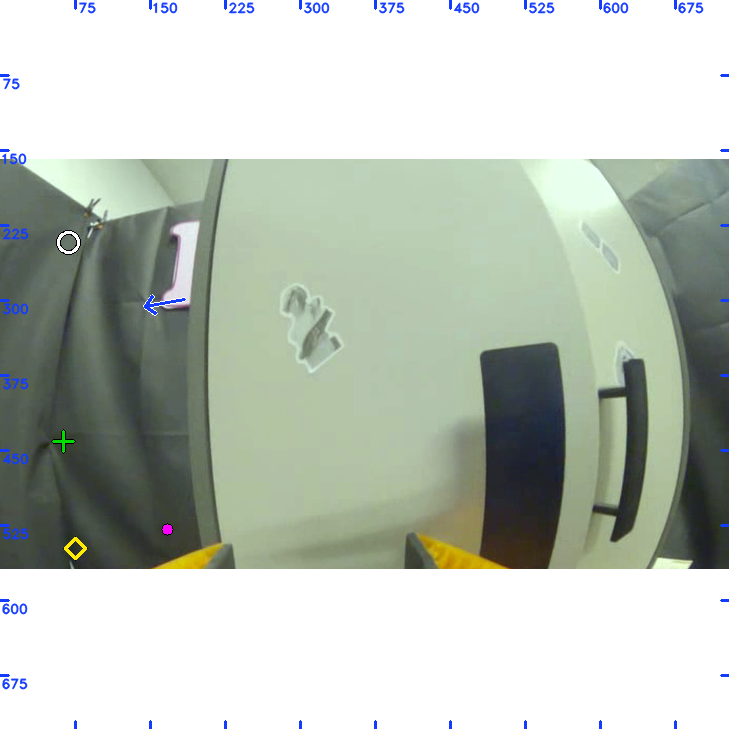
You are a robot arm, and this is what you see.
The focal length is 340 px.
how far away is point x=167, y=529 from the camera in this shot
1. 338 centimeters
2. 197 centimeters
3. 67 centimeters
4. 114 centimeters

3. 67 centimeters

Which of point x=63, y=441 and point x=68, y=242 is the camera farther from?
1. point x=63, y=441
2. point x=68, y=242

2. point x=68, y=242

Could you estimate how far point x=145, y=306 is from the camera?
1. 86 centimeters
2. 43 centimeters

1. 86 centimeters

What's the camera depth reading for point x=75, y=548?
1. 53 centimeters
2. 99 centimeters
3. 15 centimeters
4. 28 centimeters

1. 53 centimeters

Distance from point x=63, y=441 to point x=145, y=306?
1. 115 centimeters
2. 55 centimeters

2. 55 centimeters

